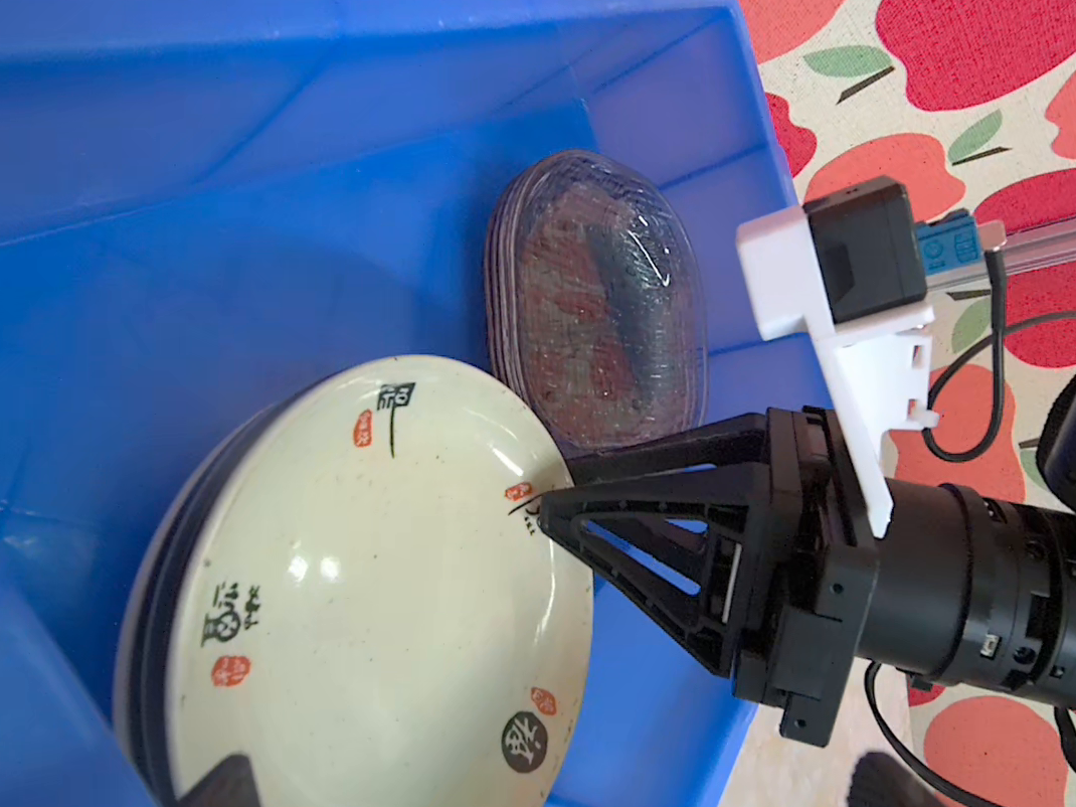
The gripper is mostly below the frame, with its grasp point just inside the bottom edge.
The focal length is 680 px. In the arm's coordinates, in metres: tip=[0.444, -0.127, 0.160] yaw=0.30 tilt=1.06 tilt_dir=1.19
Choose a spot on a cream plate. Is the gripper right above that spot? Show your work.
Cream plate: at (381, 627)
Where the gripper would land: (223, 717)
Offset right in the picture ≈ 0.047 m
Offset up in the picture ≈ 0.018 m
Picture right, in the arm's axes = (cos(yaw), sin(yaw)) = (cos(0.30), sin(0.30)) = (0.955, 0.296)
Picture up, in the arm's axes = (-sin(yaw), cos(yaw)) = (-0.296, 0.955)
Move = offset right * picture right + offset up * picture up = 0.047 * (0.955, 0.296) + 0.018 * (-0.296, 0.955) = (0.040, 0.031) m
Target = tip + move = (0.444, -0.127) + (0.040, 0.031) = (0.484, -0.096) m
Length of the move = sqrt(0.040^2 + 0.031^2) = 0.051 m
Lined up (within 0.02 m)? 0.051 >= 0.02, so no
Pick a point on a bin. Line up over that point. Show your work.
Bin: at (5, 224)
Where the gripper would land: (223, 717)
Offset right in the picture ≈ -0.057 m
Offset up in the picture ≈ 0.104 m
Picture right, in the arm's axes = (cos(yaw), sin(yaw)) = (cos(0.30), sin(0.30)) = (0.955, 0.296)
Picture up, in the arm's axes = (-sin(yaw), cos(yaw)) = (-0.296, 0.955)
Move = offset right * picture right + offset up * picture up = -0.057 * (0.955, 0.296) + 0.104 * (-0.296, 0.955) = (-0.085, 0.082) m
Target = tip + move = (0.444, -0.127) + (-0.085, 0.082) = (0.359, -0.045) m
Length of the move = sqrt((-0.085)^2 + 0.082^2) = 0.118 m
Already lined up (within 0.02 m)? 0.118 >= 0.02, so no
